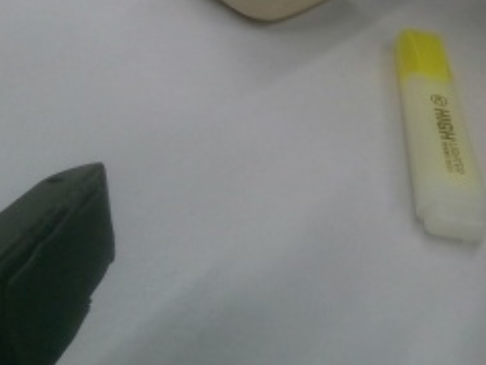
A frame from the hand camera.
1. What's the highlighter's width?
0.024 m.
